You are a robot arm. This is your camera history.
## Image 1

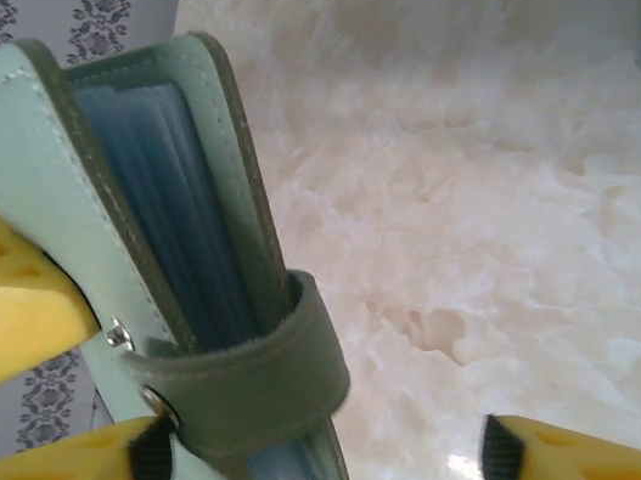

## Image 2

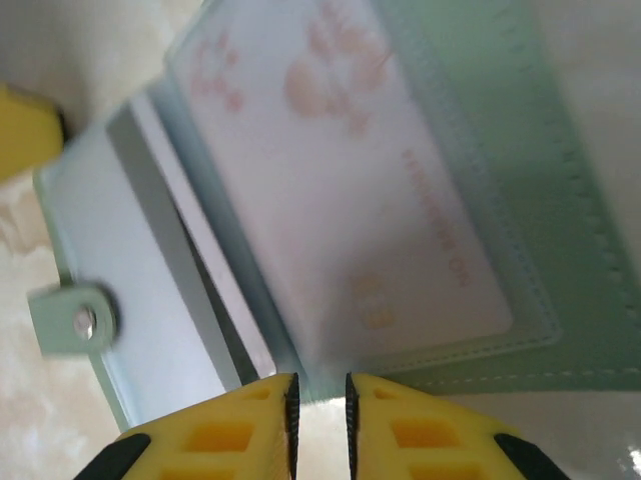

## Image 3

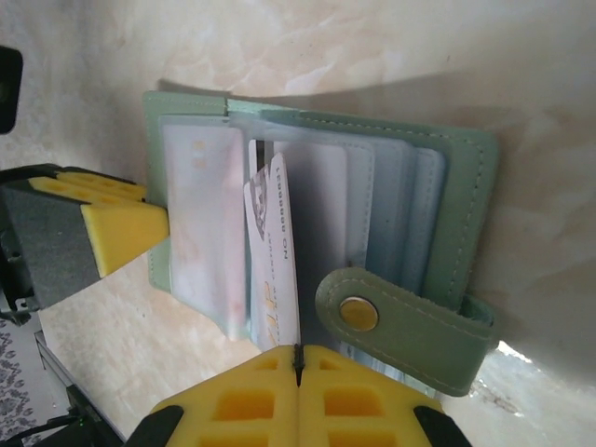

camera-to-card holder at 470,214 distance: 8.8 cm.
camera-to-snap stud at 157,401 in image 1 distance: 8.2 cm.
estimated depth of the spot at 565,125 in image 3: 7.5 cm.
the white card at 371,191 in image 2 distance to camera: 9.0 cm.
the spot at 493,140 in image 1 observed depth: 24.9 cm.
